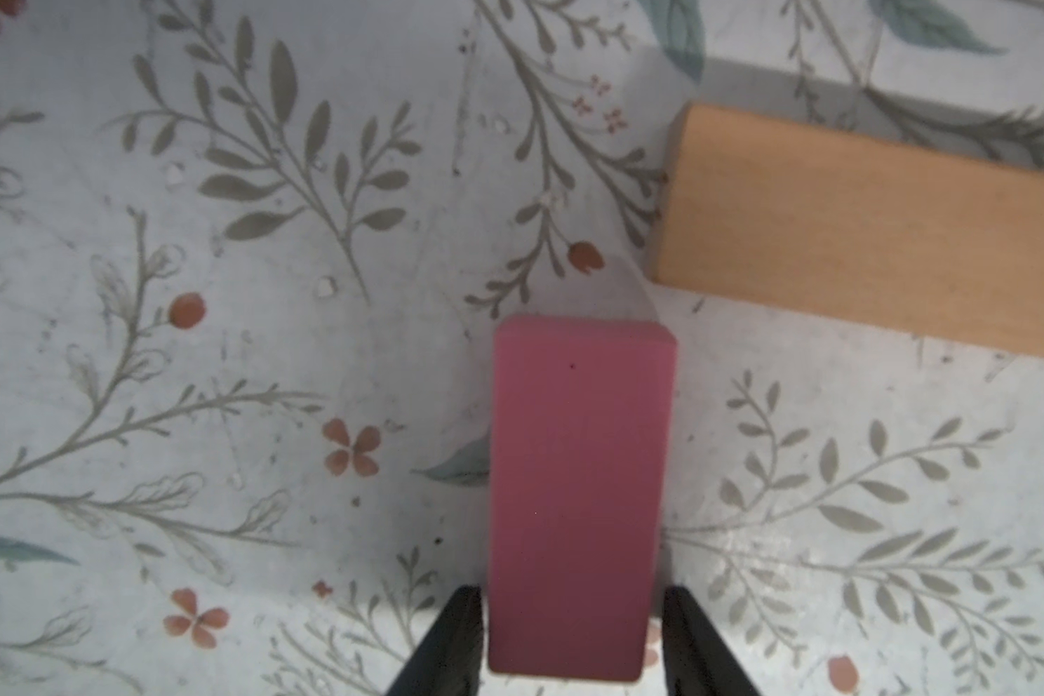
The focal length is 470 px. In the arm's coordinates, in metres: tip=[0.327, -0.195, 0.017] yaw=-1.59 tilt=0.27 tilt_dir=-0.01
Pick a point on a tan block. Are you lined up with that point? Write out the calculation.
Tan block: at (916, 236)
Where the gripper would land: (569, 608)
Gap right in the picture: about 0.051 m
Gap up in the picture: about 0.069 m
Picture right, in the arm's axes = (cos(yaw), sin(yaw)) = (cos(-1.59), sin(-1.59)) = (-0.019, -1.000)
Picture up, in the arm's axes = (-sin(yaw), cos(yaw)) = (1.000, -0.019)
Move = gap right * picture right + gap up * picture up = 0.051 * (-0.019, -1.000) + 0.069 * (1.000, -0.019) = (0.068, -0.052) m
New position = tip + move = (0.327, -0.195) + (0.068, -0.052) = (0.395, -0.247) m
Length of the move = sqrt(0.068^2 + (-0.052)^2) = 0.086 m
Lined up (within 0.02 m)? 0.086 >= 0.02, so no
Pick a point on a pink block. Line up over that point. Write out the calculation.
Pink block: at (578, 498)
Where the gripper would land: (569, 608)
Gap right in the picture: about 0.001 m
Gap up in the picture: about 0.029 m
Picture right, in the arm's axes = (cos(yaw), sin(yaw)) = (cos(-1.59), sin(-1.59)) = (-0.019, -1.000)
Picture up, in the arm's axes = (-sin(yaw), cos(yaw)) = (1.000, -0.019)
Move = gap right * picture right + gap up * picture up = 0.001 * (-0.019, -1.000) + 0.029 * (1.000, -0.019) = (0.029, -0.002) m
New position = tip + move = (0.327, -0.195) + (0.029, -0.002) = (0.356, -0.197) m
Length of the move = sqrt(0.029^2 + (-0.002)^2) = 0.029 m
Lined up already (within 0.02 m)? 0.029 >= 0.02, so no
